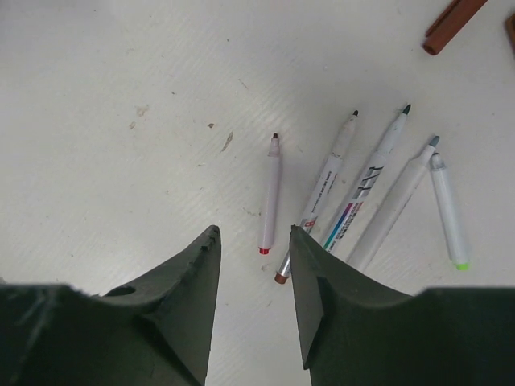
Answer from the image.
aim check on the red cap at (282, 279), tolerance 4 cm
(A) Yes
(B) No
B

Along the tool's pointing axis, how far past the tip is the red cap at (282, 279)?
1.7 cm

From the wrist camera view, how far is the thin white pen barrel at (446, 199) from the fingertips?
(A) 30.4 cm
(B) 9.1 cm
(C) 20.4 cm
(D) 13.6 cm
D

In the approach direction, what's the distance between the fingertips and the brown cap at (460, 11)?
(A) 4.9 cm
(B) 3.2 cm
(C) 11.5 cm
(D) 7.5 cm
C

In order to align with the brown cap at (460, 11), should the arm translate left or right?
(A) left
(B) right
B

